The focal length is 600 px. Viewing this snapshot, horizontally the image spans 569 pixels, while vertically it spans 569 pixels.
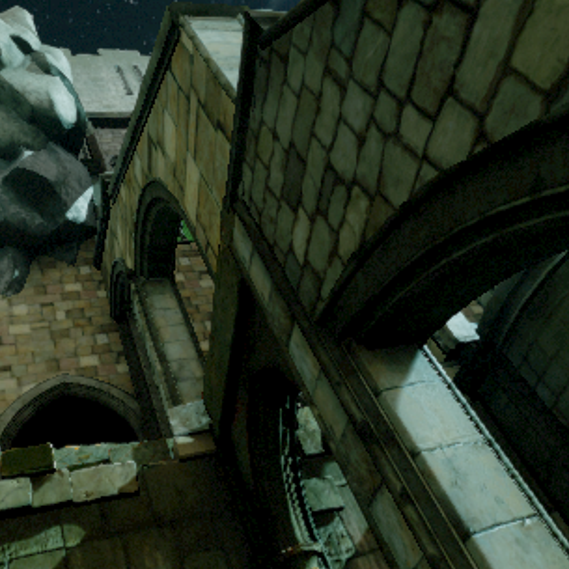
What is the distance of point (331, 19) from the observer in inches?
154

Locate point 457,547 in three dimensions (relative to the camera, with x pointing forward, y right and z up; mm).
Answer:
(3111, 950, -1443)

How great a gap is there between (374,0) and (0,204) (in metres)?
16.8

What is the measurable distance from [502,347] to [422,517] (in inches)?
247

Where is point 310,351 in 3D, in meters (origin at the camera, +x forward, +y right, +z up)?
(4.42, 0.19, -0.52)

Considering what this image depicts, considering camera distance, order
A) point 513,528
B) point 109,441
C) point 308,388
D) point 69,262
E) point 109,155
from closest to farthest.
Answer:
point 513,528
point 308,388
point 109,441
point 69,262
point 109,155

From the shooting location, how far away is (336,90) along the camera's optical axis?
3.92 m

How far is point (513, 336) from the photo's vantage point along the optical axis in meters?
8.84

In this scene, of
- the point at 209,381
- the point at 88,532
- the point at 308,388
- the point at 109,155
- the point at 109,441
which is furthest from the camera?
the point at 109,155

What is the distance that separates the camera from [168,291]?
11.8 m

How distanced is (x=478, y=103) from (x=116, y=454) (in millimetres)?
6208

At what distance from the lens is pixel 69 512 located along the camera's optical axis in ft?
21.2

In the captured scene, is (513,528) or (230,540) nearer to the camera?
(513,528)

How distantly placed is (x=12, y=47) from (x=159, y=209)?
49.2 feet

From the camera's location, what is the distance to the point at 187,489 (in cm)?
697

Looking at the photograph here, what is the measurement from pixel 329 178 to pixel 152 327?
7660 millimetres

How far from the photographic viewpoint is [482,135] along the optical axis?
279 cm

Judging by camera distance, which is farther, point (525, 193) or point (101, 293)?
point (101, 293)

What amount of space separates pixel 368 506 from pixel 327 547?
3.36 metres

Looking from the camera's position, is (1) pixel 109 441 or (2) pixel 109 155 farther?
(2) pixel 109 155

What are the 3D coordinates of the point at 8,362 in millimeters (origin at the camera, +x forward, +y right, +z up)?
(14883, -7128, -2054)

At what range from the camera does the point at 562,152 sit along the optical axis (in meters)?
2.46

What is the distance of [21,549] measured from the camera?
19.6 feet
